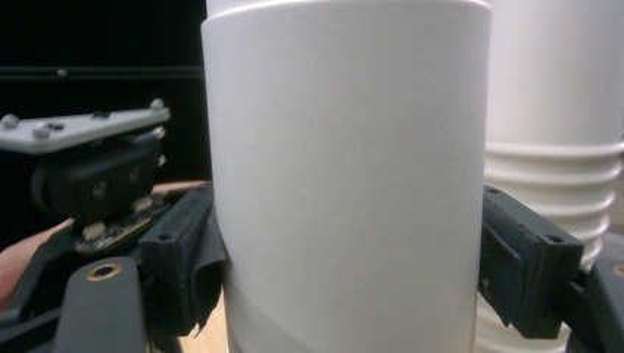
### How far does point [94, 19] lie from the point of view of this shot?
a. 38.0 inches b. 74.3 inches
a

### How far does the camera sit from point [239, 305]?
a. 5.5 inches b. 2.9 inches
b

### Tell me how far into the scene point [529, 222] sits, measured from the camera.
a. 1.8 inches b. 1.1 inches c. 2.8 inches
c

